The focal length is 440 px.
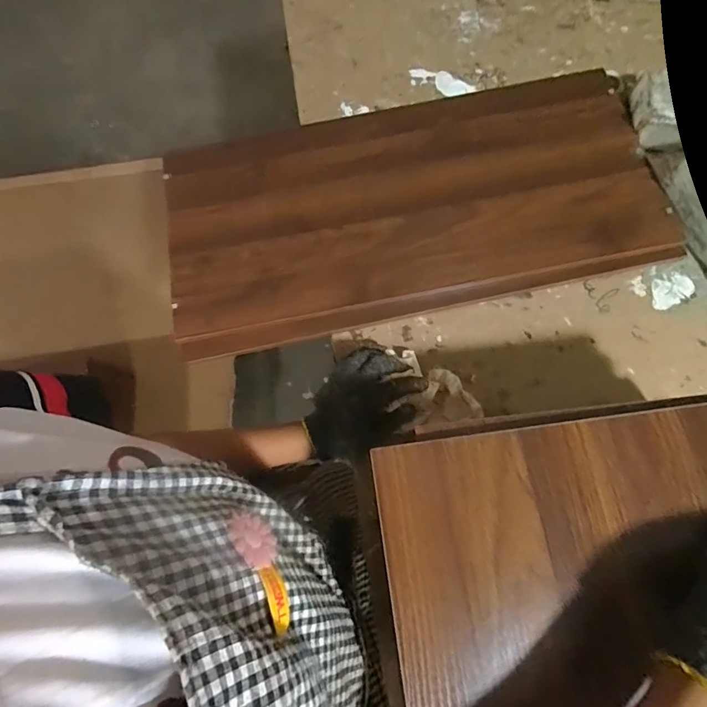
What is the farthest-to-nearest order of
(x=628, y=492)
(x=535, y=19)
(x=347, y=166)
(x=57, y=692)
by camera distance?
(x=535, y=19), (x=347, y=166), (x=628, y=492), (x=57, y=692)

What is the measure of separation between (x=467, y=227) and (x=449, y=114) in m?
0.186

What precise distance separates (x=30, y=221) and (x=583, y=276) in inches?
77.86

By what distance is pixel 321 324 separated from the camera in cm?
59.7

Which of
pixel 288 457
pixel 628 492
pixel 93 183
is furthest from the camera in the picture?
pixel 93 183

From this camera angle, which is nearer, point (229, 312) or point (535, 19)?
point (229, 312)

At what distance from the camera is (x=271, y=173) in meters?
0.664

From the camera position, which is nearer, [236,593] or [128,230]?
[236,593]

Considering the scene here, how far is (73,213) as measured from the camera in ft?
5.477

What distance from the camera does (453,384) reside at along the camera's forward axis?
55.7 centimetres

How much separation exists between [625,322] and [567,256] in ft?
0.397

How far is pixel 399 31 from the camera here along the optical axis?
752 millimetres

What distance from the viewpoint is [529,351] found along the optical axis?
0.592m

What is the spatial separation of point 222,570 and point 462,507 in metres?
0.200

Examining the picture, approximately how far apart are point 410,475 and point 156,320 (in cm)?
186.4

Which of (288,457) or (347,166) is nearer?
(288,457)

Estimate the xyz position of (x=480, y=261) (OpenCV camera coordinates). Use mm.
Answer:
(174, -126, 601)

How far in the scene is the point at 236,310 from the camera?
1.974 feet

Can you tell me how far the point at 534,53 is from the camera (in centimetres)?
71.6

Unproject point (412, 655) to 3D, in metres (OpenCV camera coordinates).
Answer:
(0.045, 0.231, 0.335)

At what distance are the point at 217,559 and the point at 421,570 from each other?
0.584 feet

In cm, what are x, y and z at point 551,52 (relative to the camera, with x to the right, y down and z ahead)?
(32.5, -49.3, 71.8)

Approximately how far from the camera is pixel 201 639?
0.192m
